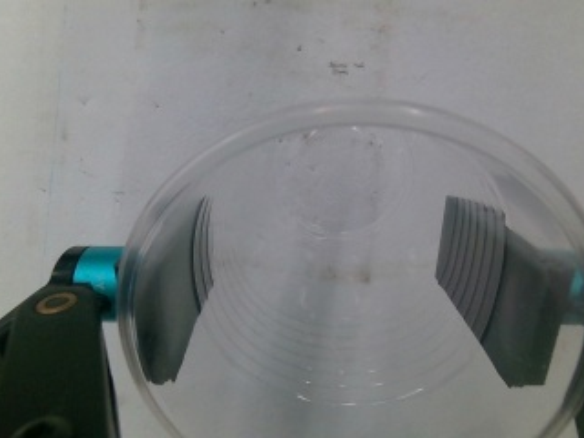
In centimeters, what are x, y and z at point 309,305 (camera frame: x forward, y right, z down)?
(18.5, 0.8, 4.0)

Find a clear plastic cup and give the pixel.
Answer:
(360, 302)

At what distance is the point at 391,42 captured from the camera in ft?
0.61

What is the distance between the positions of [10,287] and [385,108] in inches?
7.99

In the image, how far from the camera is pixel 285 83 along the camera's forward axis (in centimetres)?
18.8

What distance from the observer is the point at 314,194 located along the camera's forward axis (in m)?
0.18

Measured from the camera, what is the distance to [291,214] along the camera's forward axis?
0.608ft

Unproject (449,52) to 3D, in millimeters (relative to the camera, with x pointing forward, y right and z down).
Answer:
(184, 73, -78)

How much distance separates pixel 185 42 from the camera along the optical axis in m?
0.19

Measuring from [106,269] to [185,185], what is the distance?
0.11 metres

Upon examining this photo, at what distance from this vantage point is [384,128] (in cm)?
18.2

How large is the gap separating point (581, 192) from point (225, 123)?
0.17 metres

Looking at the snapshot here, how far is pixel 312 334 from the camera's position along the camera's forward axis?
185 mm

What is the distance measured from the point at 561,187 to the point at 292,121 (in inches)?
4.94

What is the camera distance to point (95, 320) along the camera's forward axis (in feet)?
0.22
